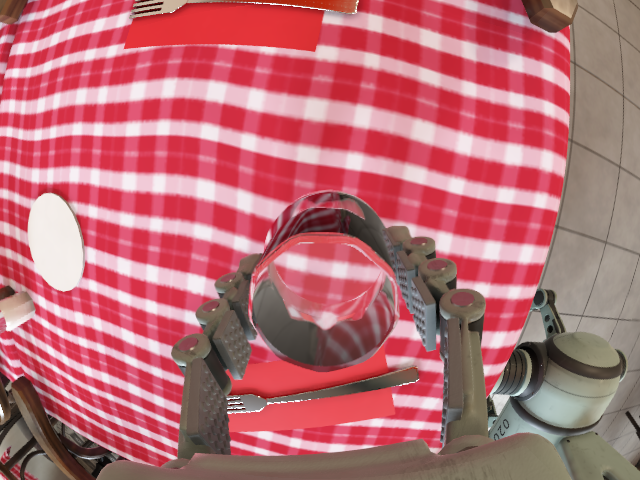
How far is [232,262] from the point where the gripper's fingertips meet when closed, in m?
0.100

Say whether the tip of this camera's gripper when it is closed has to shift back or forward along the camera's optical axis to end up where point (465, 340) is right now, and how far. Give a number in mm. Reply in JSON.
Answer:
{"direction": "back", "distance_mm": 77}

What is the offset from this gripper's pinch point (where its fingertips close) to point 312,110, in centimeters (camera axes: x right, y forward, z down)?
(-0.8, 4.7, -10.5)

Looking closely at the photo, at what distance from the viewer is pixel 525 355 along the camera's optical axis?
44.0 cm

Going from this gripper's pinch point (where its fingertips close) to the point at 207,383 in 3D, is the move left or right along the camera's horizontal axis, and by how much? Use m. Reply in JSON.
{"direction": "left", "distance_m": 0.038}

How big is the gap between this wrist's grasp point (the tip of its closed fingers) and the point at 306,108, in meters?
0.117

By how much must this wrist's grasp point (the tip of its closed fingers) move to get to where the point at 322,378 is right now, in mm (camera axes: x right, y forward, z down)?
(-1, 90, 100)

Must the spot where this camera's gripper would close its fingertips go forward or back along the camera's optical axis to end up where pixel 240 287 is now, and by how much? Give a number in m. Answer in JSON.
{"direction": "back", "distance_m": 0.018}

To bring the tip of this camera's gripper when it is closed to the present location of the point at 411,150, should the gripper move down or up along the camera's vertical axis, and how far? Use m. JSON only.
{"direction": "up", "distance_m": 0.078}

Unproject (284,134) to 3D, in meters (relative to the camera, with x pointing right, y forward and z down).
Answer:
(-0.024, 0.200, -0.073)

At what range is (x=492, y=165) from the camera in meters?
0.195

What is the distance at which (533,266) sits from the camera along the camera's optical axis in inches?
8.01

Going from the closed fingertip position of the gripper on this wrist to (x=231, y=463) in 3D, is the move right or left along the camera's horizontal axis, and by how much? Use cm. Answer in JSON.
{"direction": "left", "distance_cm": 1.9}

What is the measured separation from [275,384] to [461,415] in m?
0.219

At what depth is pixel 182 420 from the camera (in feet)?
0.211

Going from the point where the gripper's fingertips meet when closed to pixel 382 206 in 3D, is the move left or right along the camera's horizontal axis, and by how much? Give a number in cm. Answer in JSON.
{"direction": "right", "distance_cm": 4.0}

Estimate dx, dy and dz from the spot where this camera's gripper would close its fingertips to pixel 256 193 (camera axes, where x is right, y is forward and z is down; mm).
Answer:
(-48, 61, -49)

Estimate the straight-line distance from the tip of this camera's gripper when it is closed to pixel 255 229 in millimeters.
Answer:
86

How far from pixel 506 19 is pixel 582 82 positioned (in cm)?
114.3

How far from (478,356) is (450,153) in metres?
0.163
